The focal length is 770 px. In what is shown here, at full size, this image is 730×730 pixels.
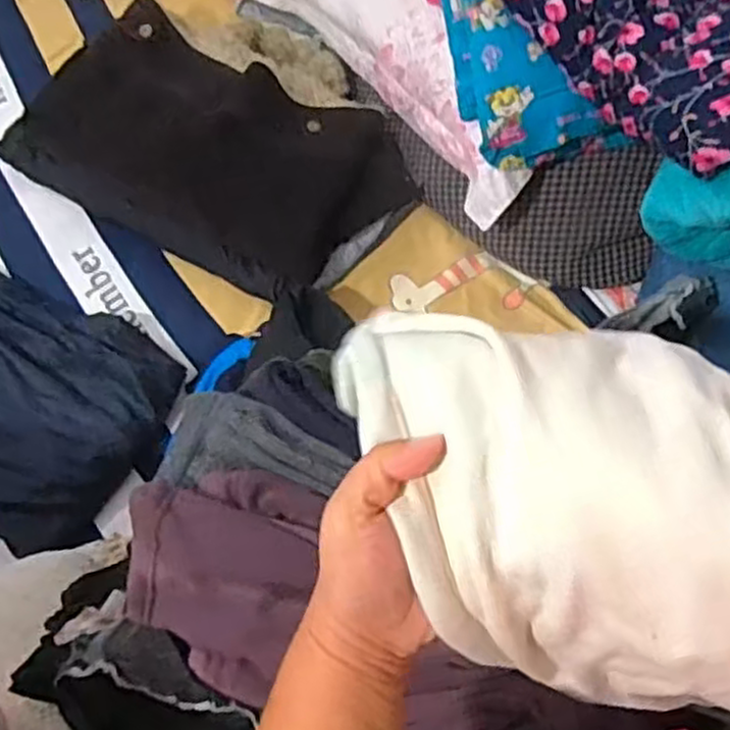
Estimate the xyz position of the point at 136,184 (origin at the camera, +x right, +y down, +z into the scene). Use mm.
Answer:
(-343, -274, 1197)

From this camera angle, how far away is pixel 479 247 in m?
1.15

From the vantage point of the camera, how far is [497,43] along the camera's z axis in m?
0.95

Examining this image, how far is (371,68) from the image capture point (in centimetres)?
117.6

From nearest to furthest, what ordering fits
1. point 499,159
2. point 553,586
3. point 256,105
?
point 553,586 → point 499,159 → point 256,105

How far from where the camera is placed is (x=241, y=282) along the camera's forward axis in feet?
3.69

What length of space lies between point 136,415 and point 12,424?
6.26 inches

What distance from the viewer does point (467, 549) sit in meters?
0.35

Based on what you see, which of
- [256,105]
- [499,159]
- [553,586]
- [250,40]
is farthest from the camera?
[250,40]

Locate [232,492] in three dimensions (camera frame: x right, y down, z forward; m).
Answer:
(-0.113, 0.111, 0.682)

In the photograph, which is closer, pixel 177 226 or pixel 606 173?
pixel 606 173

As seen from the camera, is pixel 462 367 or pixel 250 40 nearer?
pixel 462 367

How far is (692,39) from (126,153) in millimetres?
811

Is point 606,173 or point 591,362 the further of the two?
point 606,173

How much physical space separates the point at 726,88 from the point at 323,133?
1.815 ft

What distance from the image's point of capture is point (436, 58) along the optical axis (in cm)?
104.7

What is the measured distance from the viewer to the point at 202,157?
112.7 centimetres

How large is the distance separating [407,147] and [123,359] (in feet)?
1.69

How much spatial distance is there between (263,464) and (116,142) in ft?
2.39

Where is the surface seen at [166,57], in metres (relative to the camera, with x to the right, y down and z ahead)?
(-0.298, -0.468, 1.196)

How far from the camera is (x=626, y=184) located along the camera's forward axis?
1050mm

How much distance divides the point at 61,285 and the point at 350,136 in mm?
484

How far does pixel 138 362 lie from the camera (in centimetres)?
103.9
